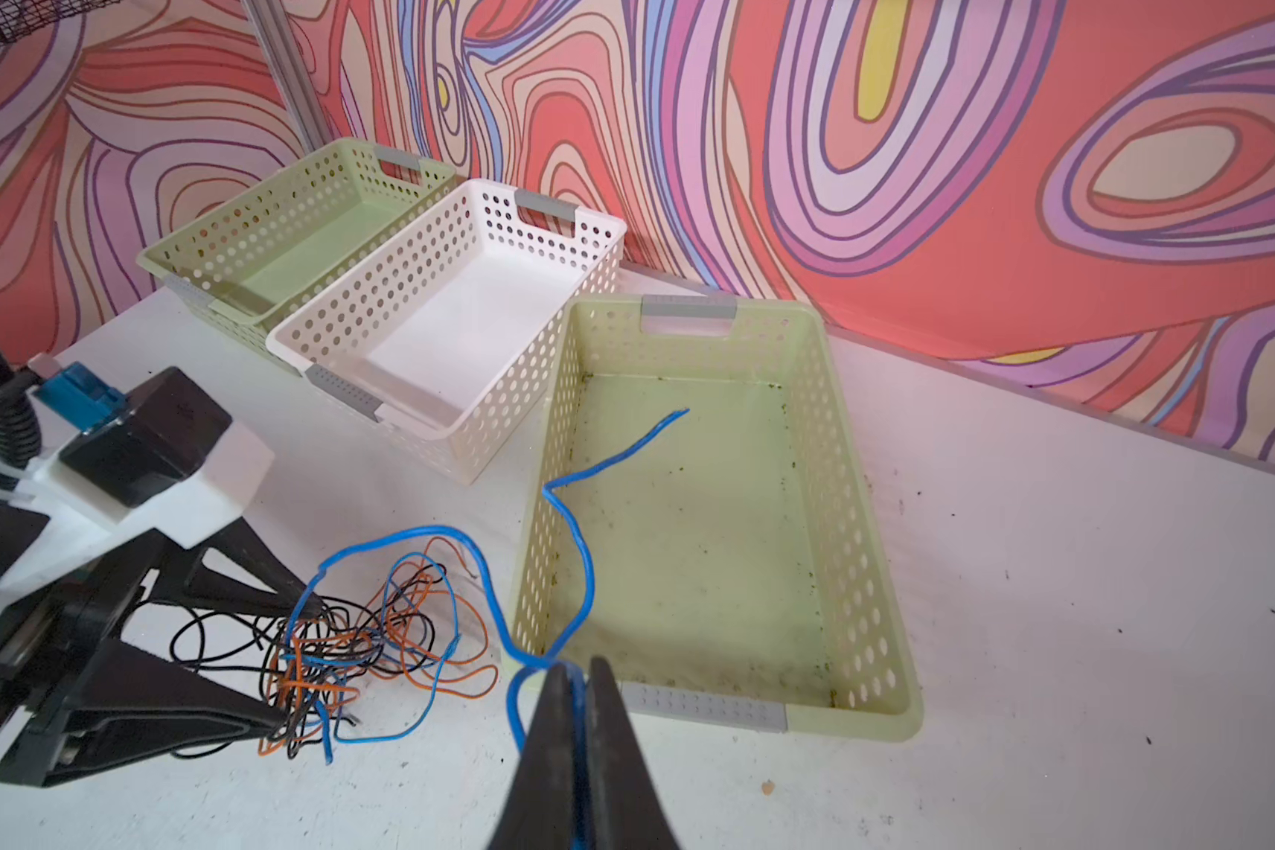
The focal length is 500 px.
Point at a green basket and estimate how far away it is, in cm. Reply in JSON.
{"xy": [746, 624], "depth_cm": 34.2}
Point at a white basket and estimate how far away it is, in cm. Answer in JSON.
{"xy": [423, 339], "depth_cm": 53.3}
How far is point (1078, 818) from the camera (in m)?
0.274
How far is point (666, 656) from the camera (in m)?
0.333
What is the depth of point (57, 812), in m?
0.303
